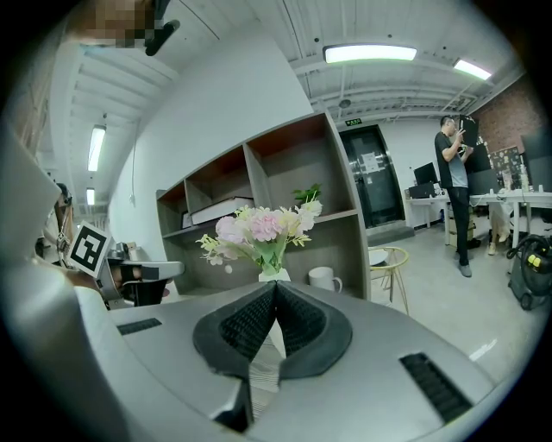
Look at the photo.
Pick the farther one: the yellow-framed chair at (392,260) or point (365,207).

point (365,207)

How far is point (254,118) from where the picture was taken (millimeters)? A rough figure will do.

502

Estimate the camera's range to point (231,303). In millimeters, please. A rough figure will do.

69

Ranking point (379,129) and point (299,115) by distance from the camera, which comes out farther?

point (379,129)

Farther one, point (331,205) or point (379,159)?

point (379,159)

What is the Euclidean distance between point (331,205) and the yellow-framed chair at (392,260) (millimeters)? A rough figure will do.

885

